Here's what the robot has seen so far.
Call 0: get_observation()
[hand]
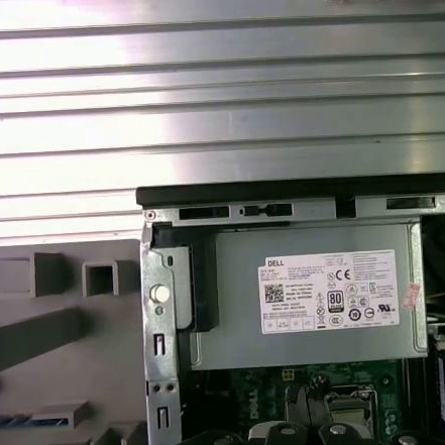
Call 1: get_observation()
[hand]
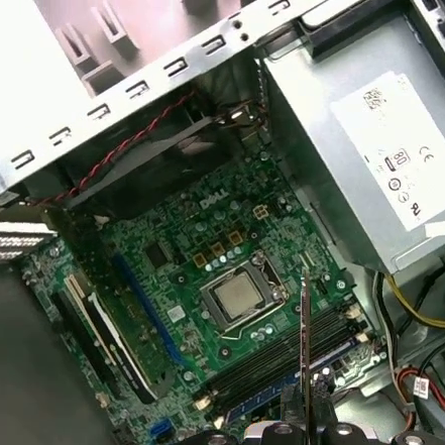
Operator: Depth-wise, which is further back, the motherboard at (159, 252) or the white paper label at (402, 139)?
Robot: The motherboard.
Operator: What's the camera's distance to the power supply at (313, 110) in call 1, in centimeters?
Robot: Approximately 21.1 cm.
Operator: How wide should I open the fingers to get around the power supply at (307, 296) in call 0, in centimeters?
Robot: Approximately 7.8 cm.
